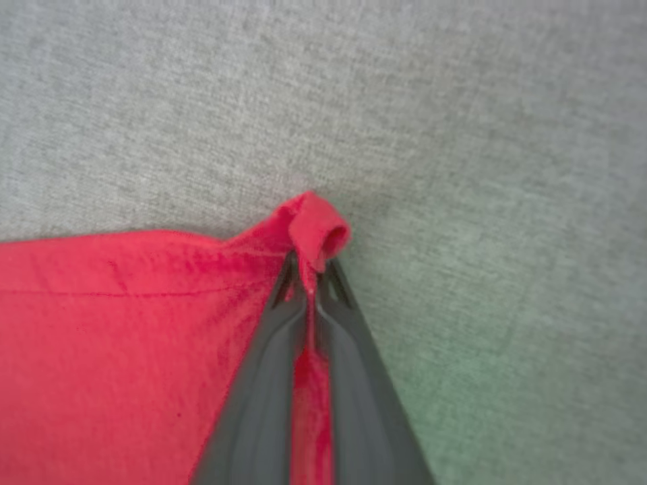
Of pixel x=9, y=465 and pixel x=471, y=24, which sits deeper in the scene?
Pixel x=9, y=465 lies farther out.

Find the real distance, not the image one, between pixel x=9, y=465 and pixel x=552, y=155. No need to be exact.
20 cm or so.

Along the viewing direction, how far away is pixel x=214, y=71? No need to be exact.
I'd say 9 cm.

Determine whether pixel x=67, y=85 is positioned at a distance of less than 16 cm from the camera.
yep

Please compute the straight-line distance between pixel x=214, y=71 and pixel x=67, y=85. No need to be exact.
Roughly 4 cm in a straight line.

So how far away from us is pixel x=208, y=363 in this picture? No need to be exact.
The depth is 10 cm.

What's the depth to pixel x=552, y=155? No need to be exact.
Somewhere near 9 cm.

